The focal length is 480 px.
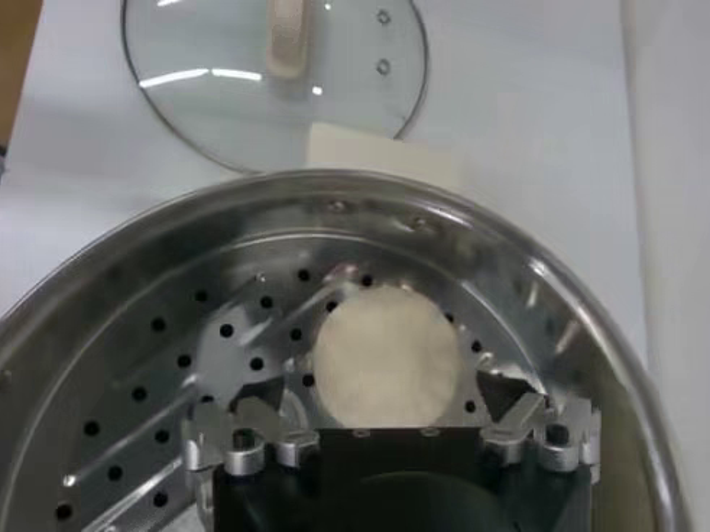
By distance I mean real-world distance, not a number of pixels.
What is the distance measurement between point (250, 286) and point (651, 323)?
0.421m

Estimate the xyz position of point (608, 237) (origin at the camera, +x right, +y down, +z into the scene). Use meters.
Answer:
(0.262, -0.029, 0.487)

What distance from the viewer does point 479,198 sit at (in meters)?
0.465

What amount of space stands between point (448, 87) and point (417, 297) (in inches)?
12.22

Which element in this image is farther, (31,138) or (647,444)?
(31,138)

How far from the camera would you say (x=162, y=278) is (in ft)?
0.774

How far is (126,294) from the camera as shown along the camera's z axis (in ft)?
0.743

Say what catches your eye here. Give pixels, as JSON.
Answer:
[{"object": "bun", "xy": [385, 357]}]

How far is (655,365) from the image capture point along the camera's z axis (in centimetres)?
46.4

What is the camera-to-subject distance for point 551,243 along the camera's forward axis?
47.1 centimetres

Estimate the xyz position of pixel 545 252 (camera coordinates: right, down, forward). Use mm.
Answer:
(88, -6, 218)

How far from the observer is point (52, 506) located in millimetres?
209

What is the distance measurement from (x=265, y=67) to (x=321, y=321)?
0.296 m

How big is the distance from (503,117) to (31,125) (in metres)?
0.435

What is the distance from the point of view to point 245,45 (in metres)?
0.451

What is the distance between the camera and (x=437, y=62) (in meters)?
0.493

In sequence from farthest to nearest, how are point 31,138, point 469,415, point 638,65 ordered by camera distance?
point 638,65, point 31,138, point 469,415

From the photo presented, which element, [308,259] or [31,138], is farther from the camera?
[31,138]
